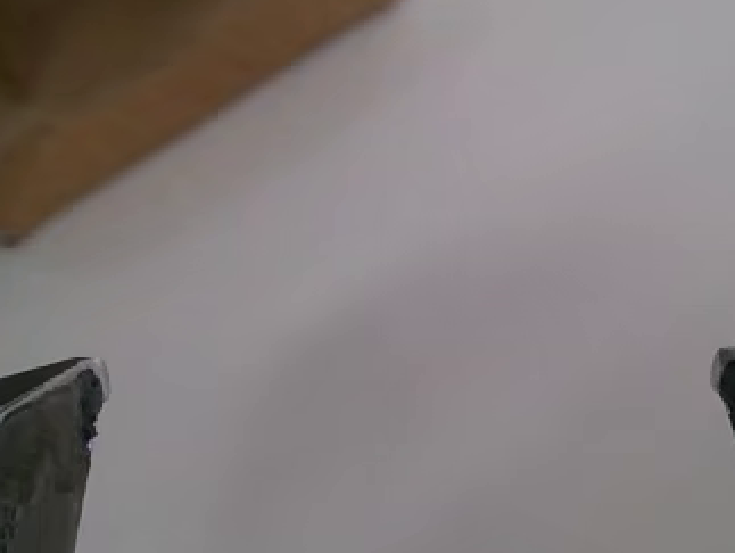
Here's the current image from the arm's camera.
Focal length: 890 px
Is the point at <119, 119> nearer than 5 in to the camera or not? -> no
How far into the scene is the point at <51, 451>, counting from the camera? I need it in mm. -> 85 mm
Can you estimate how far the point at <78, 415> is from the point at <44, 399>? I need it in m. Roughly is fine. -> 0.01 m
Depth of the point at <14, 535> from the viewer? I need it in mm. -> 74 mm
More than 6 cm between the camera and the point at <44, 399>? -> yes
